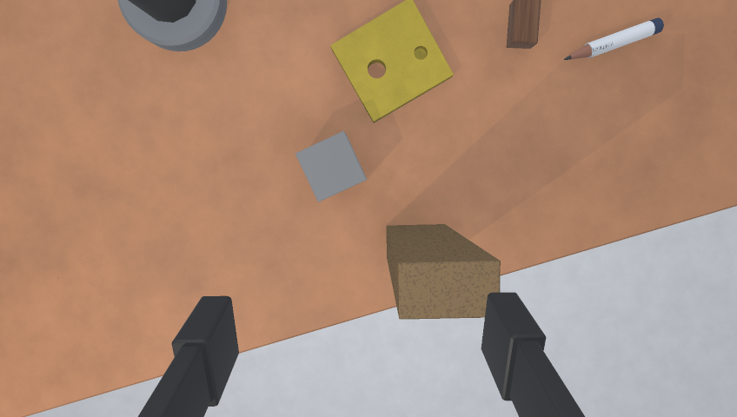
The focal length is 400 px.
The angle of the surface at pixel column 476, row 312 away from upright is 88 degrees.
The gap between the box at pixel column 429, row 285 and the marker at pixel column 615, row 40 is 0.183m.
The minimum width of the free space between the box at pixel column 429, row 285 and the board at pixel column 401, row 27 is 0.097m.
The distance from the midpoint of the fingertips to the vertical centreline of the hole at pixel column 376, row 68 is 0.136m.
